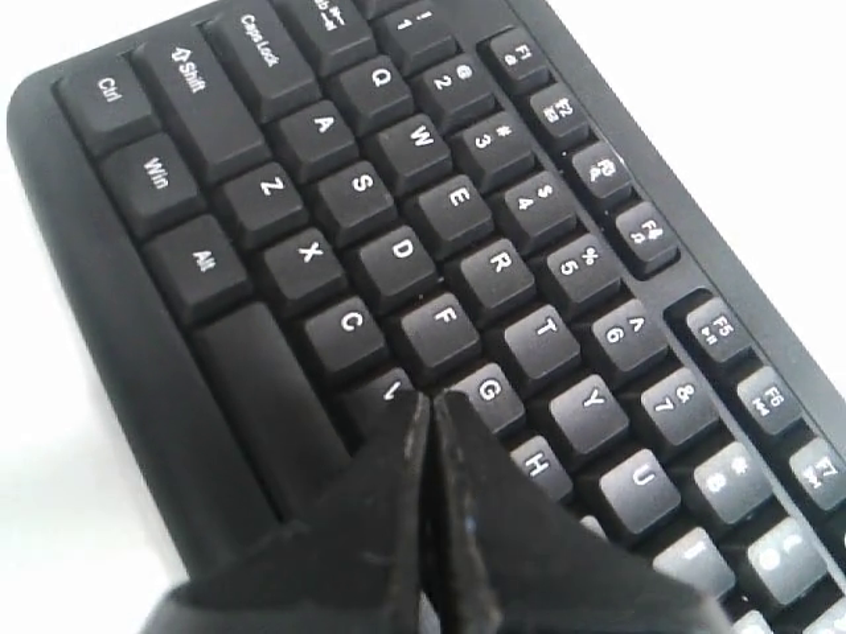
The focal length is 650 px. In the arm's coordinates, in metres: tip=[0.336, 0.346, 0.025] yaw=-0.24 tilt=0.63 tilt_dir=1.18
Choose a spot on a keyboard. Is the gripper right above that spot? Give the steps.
Keyboard: at (398, 251)
Spot straight below the gripper: (415, 472)
Gap right in the image ≈ -0.005 m
Gap up in the image ≈ 0.050 m
Image right, in the arm's axes = (cos(yaw), sin(yaw)) = (cos(-0.24), sin(-0.24)) = (0.971, -0.238)
Image up, in the arm's axes = (-sin(yaw), cos(yaw)) = (0.238, 0.971)
Move = gap right × image right + gap up × image up = -0.005 × (0.971, -0.238) + 0.050 × (0.238, 0.971) = (0.007, 0.050) m
Target = tip + move = (0.336, 0.346) + (0.007, 0.050) = (0.343, 0.396) m
Length of the move = √(0.007² + 0.050²) = 0.050 m
Lined up (within 0.02 m)? 0.050 ≥ 0.02, so no
